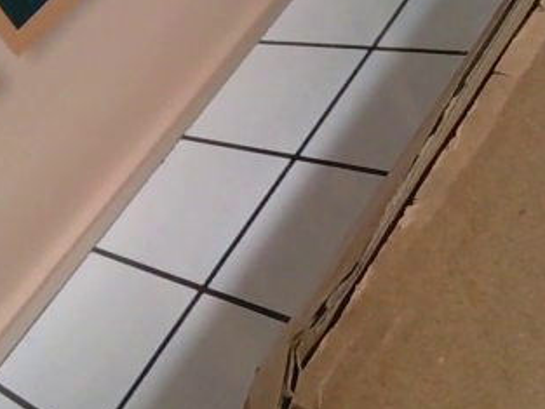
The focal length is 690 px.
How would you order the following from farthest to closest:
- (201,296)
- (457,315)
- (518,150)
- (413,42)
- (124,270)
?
(413,42), (124,270), (201,296), (518,150), (457,315)

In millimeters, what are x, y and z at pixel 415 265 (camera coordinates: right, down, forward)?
(27, 11, 128)

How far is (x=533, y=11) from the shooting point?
165 mm

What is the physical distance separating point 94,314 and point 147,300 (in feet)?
0.114

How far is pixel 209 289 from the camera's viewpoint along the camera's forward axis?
1.218 ft

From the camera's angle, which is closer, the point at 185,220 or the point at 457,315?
the point at 457,315

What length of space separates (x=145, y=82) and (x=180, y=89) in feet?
0.103

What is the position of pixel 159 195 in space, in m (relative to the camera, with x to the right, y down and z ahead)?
(-0.073, -0.005, 0.444)

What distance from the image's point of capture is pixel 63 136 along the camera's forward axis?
450 millimetres

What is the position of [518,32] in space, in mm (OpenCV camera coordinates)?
(56, -39, 161)

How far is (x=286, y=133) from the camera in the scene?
0.436 meters

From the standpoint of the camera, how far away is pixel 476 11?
1.453 feet

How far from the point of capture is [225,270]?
1.236 ft

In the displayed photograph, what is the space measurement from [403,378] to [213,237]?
288 millimetres

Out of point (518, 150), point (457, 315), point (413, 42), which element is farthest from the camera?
point (413, 42)

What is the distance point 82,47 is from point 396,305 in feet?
1.240

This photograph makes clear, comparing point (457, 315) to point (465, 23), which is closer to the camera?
point (457, 315)

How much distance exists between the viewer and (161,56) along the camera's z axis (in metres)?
0.500

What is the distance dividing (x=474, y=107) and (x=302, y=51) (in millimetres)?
349

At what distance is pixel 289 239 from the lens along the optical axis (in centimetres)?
37.3

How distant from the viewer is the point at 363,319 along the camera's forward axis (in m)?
0.122

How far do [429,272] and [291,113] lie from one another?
1.072 ft

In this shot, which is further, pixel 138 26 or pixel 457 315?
pixel 138 26
